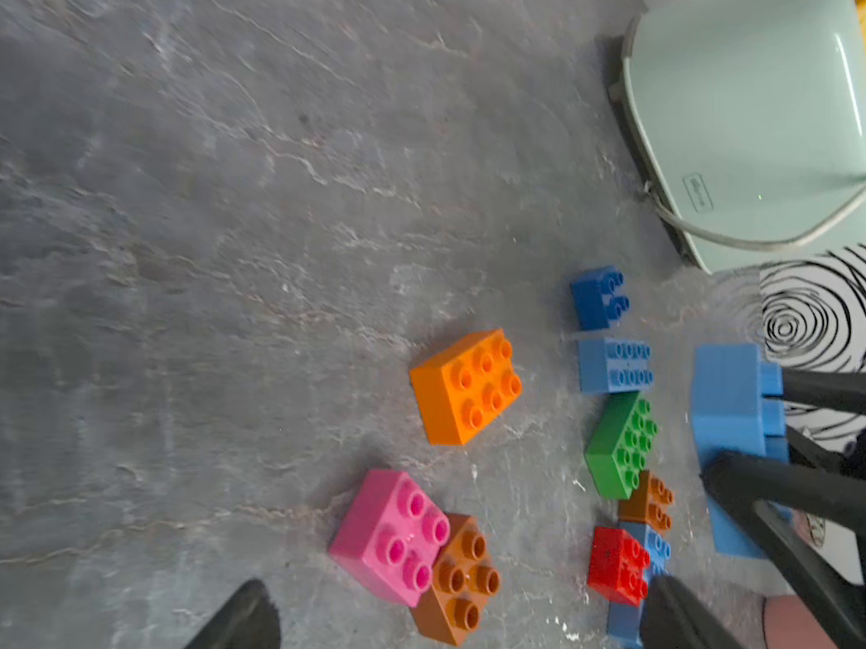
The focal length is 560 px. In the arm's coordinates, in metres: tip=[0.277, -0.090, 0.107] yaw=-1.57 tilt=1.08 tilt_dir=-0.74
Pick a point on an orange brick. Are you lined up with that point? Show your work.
Orange brick: at (465, 384)
Spot straight below the gripper: (177, 530)
Error right in the image ~ 0.103 m
Error up in the image ~ 0.042 m
Image right, in the arm's axes = (cos(yaw), sin(yaw)) = (cos(-1.57), sin(-1.57)) = (0.001, -1.000)
Image up, in the arm's axes = (-sin(yaw), cos(yaw)) = (1.000, 0.001)
Move = error right * image right + error up * image up = 0.103 * (0.001, -1.000) + 0.042 * (1.000, 0.001) = (0.042, -0.103) m
Target = tip + move = (0.277, -0.090) + (0.042, -0.103) = (0.319, -0.193) m
Length of the move = sqrt(0.042**2 + (-0.103)**2) = 0.111 m
Lined up (within 0.02 m)? 0.111 >= 0.02, so no
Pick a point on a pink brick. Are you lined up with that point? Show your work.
Pink brick: at (393, 532)
Spot straight below the gripper: (177, 530)
Error right in the image ~ 0.063 m
Error up in the image ~ -0.007 m
Image right, in the arm's axes = (cos(yaw), sin(yaw)) = (cos(-1.57), sin(-1.57)) = (0.001, -1.000)
Image up, in the arm's axes = (-sin(yaw), cos(yaw)) = (1.000, 0.001)
Move = error right * image right + error up * image up = 0.063 * (0.001, -1.000) + (-0.007) * (1.000, 0.001) = (-0.007, -0.063) m
Target = tip + move = (0.277, -0.090) + (-0.007, -0.063) = (0.270, -0.153) m
Length of the move = sqrt((-0.007)**2 + (-0.063)**2) = 0.063 m
Lined up (within 0.02 m)? 0.063 >= 0.02, so no
